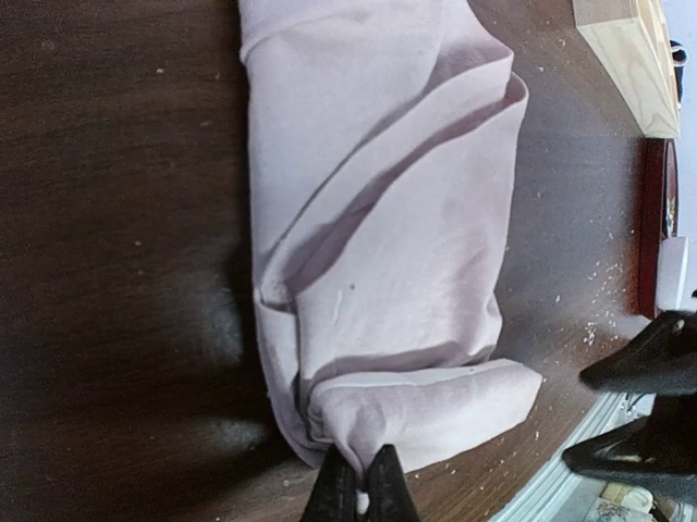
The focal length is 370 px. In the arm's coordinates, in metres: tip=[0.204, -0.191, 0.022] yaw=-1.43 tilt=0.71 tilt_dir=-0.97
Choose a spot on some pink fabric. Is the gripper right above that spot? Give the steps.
Pink fabric: at (388, 102)
Going straight down, the gripper lands at: (329, 432)
Gap right in the image ≈ 0.015 m
Gap up in the image ≈ 0.098 m
Image right, in the arm's axes = (cos(yaw), sin(yaw)) = (cos(-1.43), sin(-1.43)) = (0.140, -0.990)
Image up, in the arm's axes = (-sin(yaw), cos(yaw)) = (0.990, 0.140)
Move = gap right × image right + gap up × image up = 0.015 × (0.140, -0.990) + 0.098 × (0.990, 0.140) = (0.099, -0.001) m
Goal = tip + move = (0.204, -0.191) + (0.099, -0.001) = (0.303, -0.192) m
Length of the move = √(0.099² + (-0.001)²) = 0.099 m
Lined up (within 0.02 m)? 0.099 ≥ 0.02, so no
